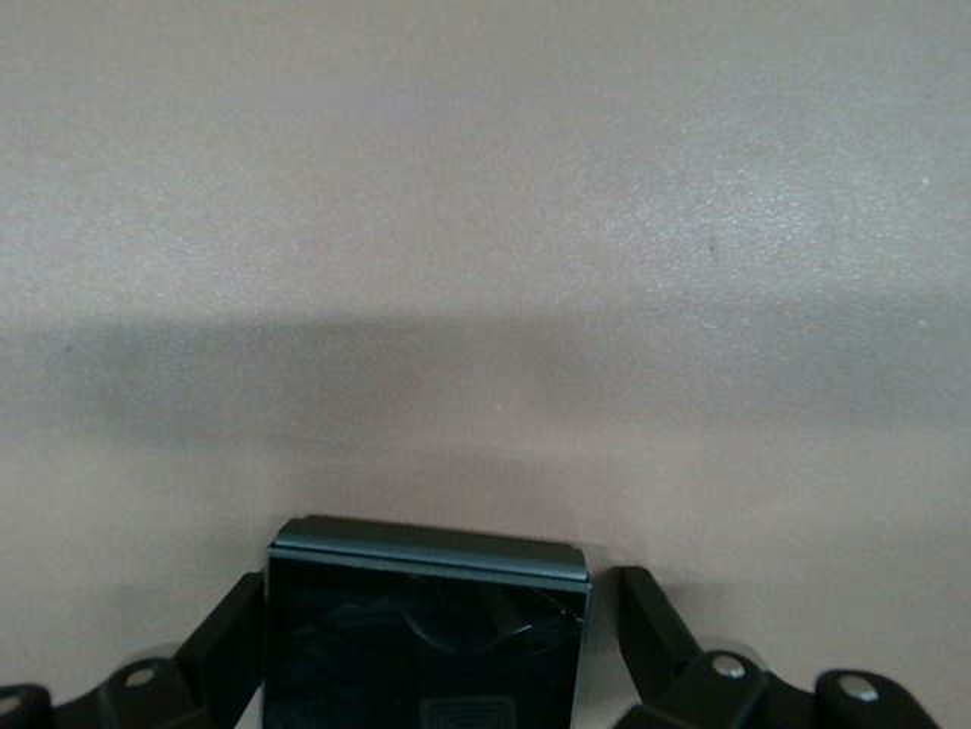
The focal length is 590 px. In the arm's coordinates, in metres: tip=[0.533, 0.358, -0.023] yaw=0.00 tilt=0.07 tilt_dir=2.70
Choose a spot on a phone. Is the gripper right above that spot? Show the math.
Phone: pixel (425, 640)
Where the gripper would land: (450, 580)
Offset right in the picture ~ 0.000 m
Offset up in the picture ~ 0.004 m
Picture right, in the arm's axes = (cos(yaw), sin(yaw)) = (cos(0.00), sin(0.00)) = (1.000, 0.000)
Picture up, in the arm's axes = (-sin(yaw), cos(yaw)) = (0.000, 1.000)
Move = offset right * picture right + offset up * picture up = 0.000 * (1.000, 0.000) + 0.004 * (0.000, 1.000) = (0.000, 0.004) m
New position = tip + move = (0.533, 0.358) + (0.000, 0.004) = (0.533, 0.362) m
Distance to move = sqrt(0.000**2 + 0.004**2) = 0.004 m
Lined up (within 0.02 m)? 0.004 < 0.02, so yes
